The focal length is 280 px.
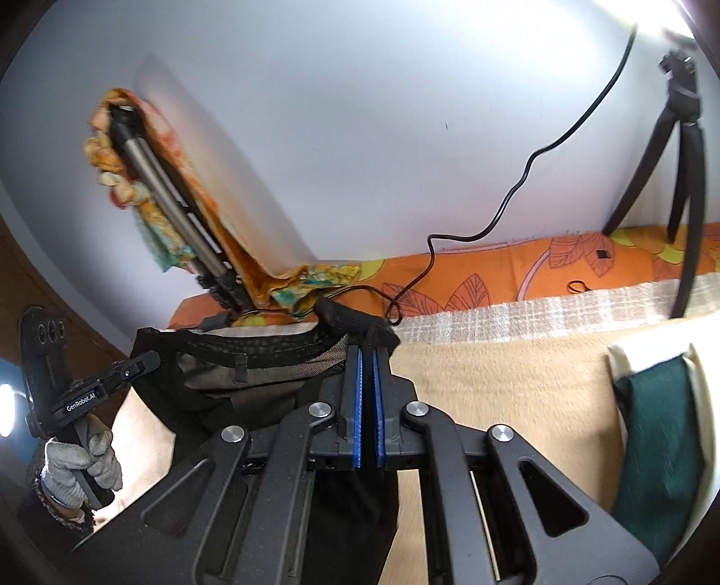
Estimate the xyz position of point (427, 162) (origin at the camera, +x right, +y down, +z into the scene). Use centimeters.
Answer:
(5.2, -9.5, 19.8)

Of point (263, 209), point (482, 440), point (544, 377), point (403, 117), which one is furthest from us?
point (263, 209)

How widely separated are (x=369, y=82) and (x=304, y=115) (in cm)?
6.0

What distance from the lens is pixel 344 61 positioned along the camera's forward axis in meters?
0.15

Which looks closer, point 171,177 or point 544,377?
point 544,377

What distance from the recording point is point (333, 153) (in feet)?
0.69

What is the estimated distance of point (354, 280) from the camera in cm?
29.4

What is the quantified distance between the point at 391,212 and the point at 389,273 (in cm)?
6.6

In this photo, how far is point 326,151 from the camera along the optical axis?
0.21 metres

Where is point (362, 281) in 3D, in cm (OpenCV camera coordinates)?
(0.1, -0.2, 28.8)

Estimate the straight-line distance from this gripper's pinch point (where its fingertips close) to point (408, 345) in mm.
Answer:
92

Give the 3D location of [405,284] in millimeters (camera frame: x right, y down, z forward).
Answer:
(42, 0, 262)

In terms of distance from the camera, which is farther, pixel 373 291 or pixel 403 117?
pixel 373 291

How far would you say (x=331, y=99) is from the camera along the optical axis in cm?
17.4

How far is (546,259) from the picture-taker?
20.9cm

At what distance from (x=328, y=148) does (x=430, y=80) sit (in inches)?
3.95

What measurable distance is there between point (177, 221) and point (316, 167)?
0.521 feet

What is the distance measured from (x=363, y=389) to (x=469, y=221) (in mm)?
190

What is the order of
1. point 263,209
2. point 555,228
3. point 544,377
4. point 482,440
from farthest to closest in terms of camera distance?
1. point 263,209
2. point 555,228
3. point 544,377
4. point 482,440

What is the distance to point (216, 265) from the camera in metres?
0.28

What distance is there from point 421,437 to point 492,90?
7.90 inches

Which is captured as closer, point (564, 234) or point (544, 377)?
point (544, 377)

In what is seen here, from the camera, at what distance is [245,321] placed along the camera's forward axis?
13.13 inches

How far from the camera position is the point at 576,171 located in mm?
157

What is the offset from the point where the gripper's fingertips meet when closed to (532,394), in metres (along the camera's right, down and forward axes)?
(0.108, 0.034, 0.013)

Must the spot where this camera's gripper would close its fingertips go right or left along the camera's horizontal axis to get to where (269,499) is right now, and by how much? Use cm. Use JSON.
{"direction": "left", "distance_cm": 2.0}

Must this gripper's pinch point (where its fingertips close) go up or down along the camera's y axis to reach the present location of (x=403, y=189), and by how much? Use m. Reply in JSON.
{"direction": "up", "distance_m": 0.116}
